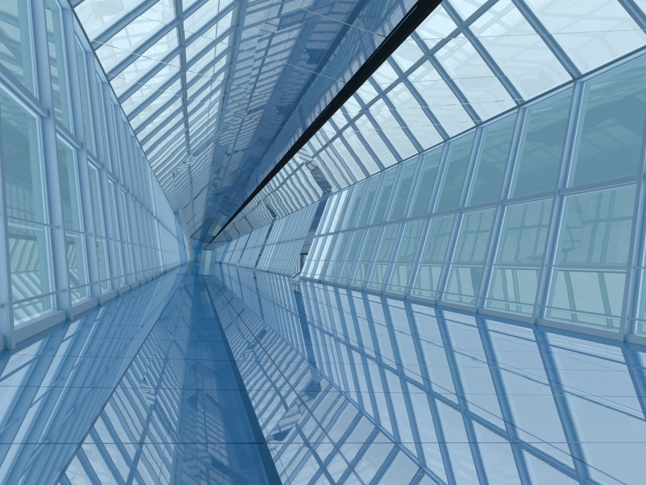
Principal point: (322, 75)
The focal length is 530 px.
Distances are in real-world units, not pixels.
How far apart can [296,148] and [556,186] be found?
6963mm

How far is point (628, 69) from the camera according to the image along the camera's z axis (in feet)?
159

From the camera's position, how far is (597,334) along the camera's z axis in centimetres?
751

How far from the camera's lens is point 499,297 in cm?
3422

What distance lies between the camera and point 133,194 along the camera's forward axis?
15.6m

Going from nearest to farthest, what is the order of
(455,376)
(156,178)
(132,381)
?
1. (132,381)
2. (455,376)
3. (156,178)

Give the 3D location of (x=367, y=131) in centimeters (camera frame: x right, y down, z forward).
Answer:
(108, 133, 1291)

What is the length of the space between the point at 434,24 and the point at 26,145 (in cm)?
2208

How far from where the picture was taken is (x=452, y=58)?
808 cm

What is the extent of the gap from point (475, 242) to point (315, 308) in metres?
28.1

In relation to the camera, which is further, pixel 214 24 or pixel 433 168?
pixel 433 168

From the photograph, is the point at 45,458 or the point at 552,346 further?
the point at 552,346

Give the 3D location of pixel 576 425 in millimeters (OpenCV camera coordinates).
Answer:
(1314, 1814, 2770)

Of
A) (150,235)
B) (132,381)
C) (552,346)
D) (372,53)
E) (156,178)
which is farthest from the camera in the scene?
(156,178)

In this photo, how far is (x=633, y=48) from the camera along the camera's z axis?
29.2ft

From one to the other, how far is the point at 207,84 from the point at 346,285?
485 inches

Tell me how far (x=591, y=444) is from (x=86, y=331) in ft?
14.2

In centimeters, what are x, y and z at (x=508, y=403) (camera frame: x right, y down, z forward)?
(110, 194, 316)

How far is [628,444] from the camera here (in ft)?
8.20

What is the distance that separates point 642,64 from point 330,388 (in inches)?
2137

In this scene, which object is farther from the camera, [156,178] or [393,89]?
[156,178]

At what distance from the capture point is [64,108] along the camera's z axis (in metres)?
23.7

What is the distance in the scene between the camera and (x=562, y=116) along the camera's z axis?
147 feet
